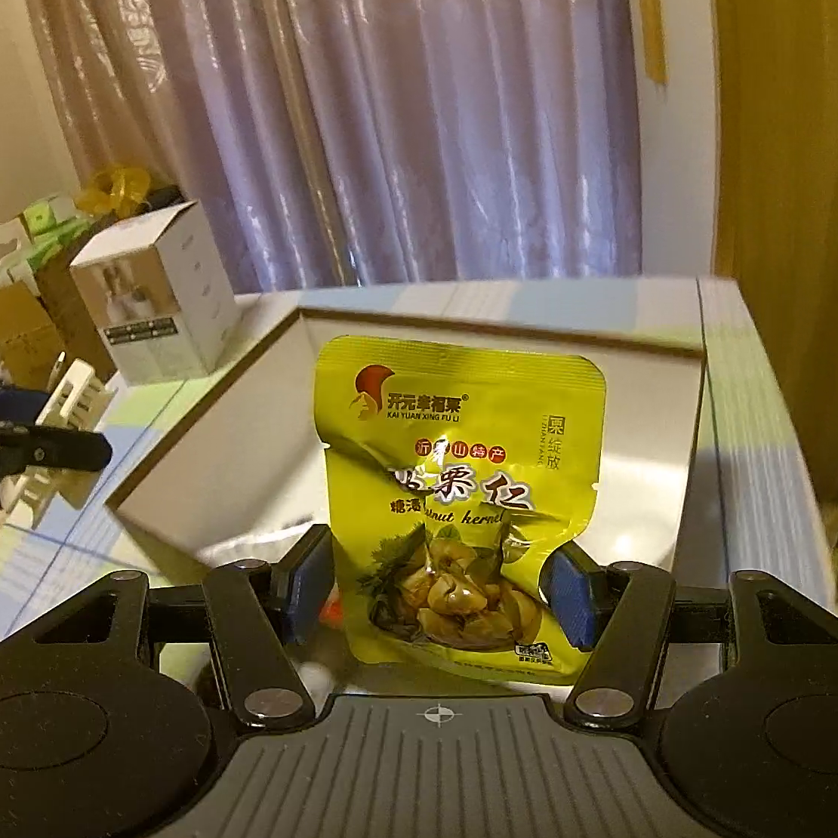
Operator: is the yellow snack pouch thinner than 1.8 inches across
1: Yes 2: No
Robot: 2
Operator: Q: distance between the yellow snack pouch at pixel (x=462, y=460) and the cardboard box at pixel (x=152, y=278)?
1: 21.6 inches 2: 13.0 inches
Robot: 1
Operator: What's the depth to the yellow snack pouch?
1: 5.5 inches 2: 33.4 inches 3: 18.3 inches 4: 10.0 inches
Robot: 1
